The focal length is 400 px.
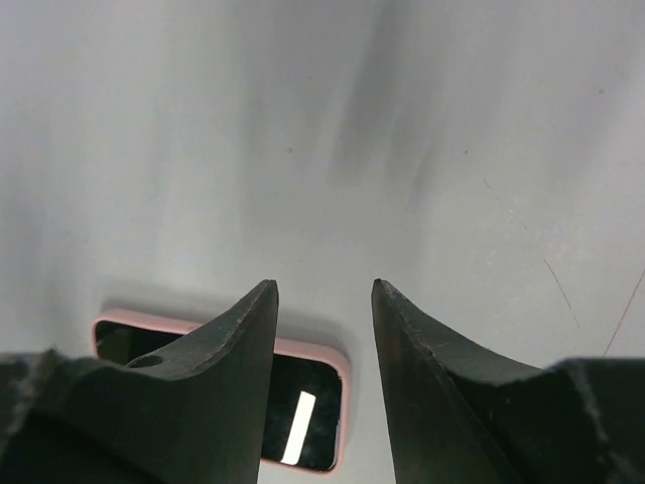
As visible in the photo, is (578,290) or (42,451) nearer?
(42,451)

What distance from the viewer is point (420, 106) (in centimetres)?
17.1

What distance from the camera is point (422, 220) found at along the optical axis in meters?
0.18

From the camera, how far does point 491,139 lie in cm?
16.7

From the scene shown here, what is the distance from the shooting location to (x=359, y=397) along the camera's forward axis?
212mm

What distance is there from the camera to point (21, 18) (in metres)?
0.21

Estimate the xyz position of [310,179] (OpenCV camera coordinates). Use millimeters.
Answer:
(-7, -28, 190)

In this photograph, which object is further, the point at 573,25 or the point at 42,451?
the point at 573,25

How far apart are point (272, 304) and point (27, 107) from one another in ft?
0.63

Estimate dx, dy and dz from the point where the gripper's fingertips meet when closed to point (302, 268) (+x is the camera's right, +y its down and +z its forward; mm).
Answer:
(-10, -2, 52)

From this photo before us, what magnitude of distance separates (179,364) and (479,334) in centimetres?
15.2

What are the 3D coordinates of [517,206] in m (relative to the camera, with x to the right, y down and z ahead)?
(0.082, -0.014, 0.170)

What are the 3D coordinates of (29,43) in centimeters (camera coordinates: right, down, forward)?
(-15.4, -10.1, 21.0)

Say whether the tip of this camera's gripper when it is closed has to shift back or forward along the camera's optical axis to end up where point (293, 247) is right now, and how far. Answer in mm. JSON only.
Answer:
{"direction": "forward", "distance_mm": 51}

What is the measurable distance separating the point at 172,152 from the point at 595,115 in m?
0.19

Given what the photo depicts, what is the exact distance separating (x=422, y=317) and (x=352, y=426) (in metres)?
0.14

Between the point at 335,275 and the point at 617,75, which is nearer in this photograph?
the point at 617,75

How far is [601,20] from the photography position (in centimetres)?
14.8

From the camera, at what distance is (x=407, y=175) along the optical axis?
0.586 ft

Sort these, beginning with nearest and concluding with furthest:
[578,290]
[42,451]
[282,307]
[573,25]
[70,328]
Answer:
1. [42,451]
2. [573,25]
3. [578,290]
4. [282,307]
5. [70,328]

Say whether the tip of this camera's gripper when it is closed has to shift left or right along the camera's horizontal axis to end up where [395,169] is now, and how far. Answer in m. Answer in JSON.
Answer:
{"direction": "right", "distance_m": 0.032}

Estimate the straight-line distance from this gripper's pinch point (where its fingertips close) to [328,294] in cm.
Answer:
5.4

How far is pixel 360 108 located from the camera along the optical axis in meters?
0.18

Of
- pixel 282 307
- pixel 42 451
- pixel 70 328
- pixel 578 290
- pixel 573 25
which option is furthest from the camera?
pixel 70 328

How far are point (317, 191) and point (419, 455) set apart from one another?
132 millimetres

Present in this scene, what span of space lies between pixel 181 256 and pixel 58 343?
117 millimetres

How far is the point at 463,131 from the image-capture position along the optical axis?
0.554 feet
